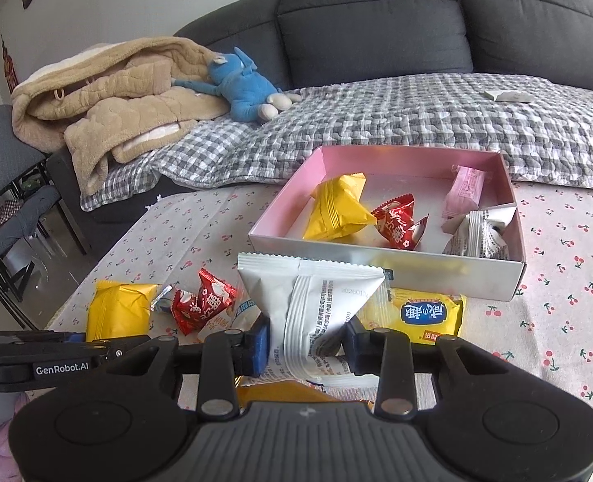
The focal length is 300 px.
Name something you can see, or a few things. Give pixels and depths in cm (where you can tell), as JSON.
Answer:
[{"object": "pink bar wrapper", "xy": [466, 188], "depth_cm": 29.2}, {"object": "blue label", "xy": [425, 311], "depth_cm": 20.2}, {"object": "red wrapped candy", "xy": [398, 223], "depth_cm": 27.0}, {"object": "white printed packet", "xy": [478, 235], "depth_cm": 21.6}, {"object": "shallow pink-lined cardboard box", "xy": [390, 272]}]

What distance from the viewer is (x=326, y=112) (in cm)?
55.3

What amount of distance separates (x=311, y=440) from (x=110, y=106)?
95.4cm

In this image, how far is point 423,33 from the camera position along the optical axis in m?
0.662

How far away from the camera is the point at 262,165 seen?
0.489m

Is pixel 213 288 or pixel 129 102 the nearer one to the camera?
pixel 213 288

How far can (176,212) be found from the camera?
1.697ft

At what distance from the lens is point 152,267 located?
1.312ft

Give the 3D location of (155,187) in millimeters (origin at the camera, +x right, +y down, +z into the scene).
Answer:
(-322, -122, 635)

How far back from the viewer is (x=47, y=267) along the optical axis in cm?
153.8

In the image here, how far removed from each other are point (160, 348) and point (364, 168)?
38.1 centimetres

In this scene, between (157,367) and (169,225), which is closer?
(157,367)

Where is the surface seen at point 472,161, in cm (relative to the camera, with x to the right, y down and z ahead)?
(22.2, -10.3, 32.9)

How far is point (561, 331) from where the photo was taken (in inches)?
6.56

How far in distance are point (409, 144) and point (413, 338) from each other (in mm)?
301

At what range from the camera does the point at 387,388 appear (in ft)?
0.205

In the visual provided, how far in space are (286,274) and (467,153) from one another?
316 mm

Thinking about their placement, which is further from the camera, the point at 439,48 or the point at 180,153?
the point at 439,48
